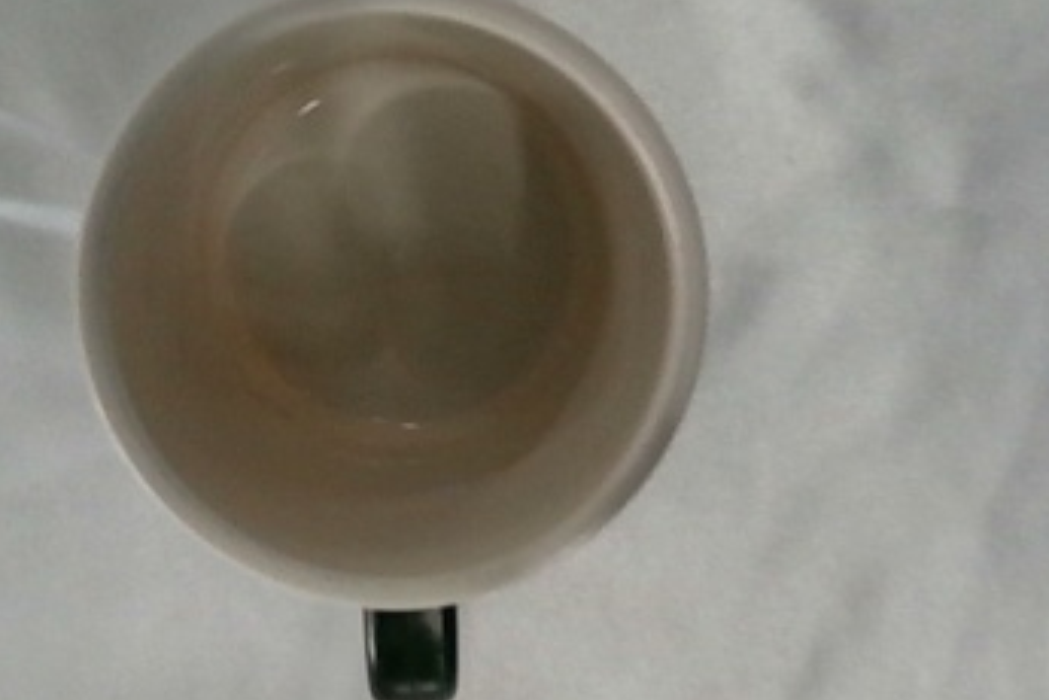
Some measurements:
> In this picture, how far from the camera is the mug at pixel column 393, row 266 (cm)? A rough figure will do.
25 cm
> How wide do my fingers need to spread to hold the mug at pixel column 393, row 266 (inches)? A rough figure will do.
4 in
